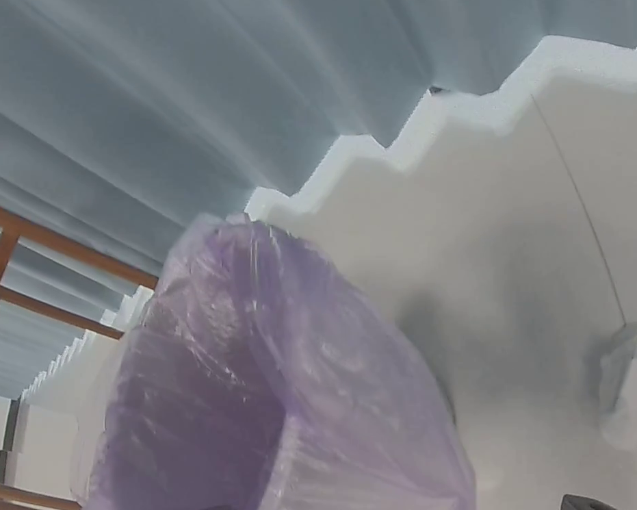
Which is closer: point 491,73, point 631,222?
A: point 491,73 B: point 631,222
B
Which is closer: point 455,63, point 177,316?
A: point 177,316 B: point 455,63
A
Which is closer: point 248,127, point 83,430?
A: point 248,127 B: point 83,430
A
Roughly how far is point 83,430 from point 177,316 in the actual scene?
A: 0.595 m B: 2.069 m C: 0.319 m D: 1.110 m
D
